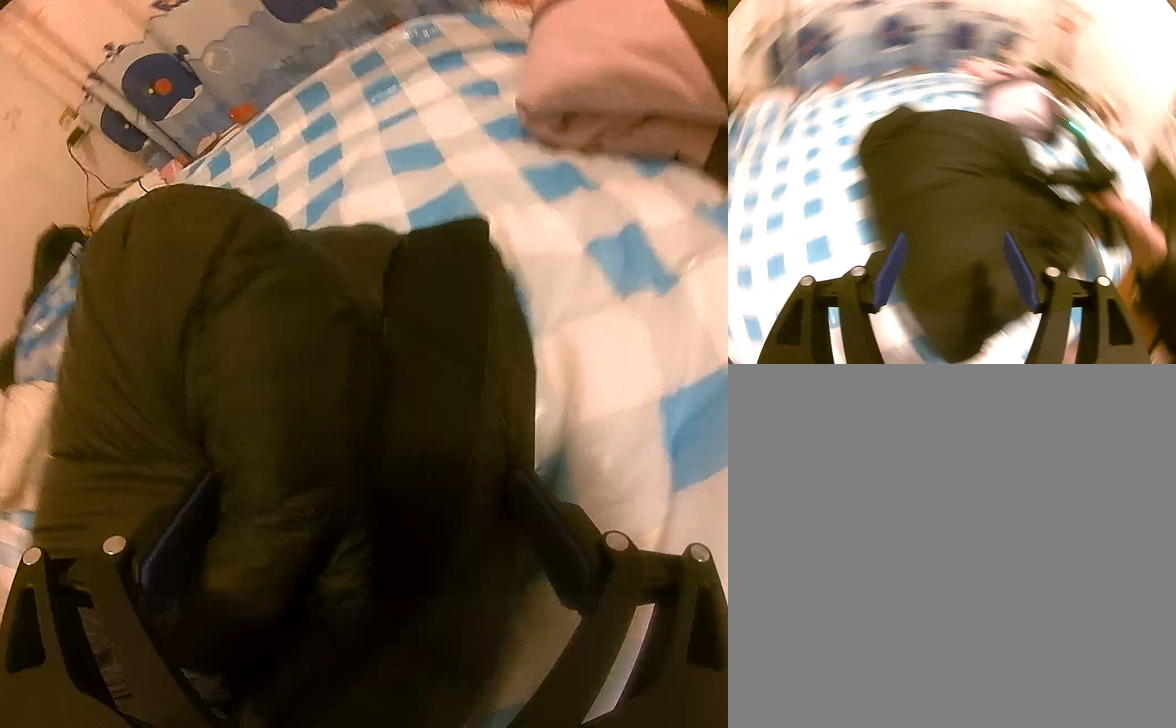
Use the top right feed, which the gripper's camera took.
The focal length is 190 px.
**What's the distance between the blue-and-white checked bedcover seen at x=801, y=182 and the spot at x=833, y=128?
A) 0.06 meters
B) 0.23 meters
C) 0.12 meters**
B) 0.23 meters

**How far is the spot at x=813, y=148 away from the spot at x=842, y=320?
A) 1.10 meters
B) 0.62 meters
C) 0.35 meters**
B) 0.62 meters

**depth from camera for the spot at x=842, y=320
A) 0.04 meters
B) 0.08 meters**
A) 0.04 meters

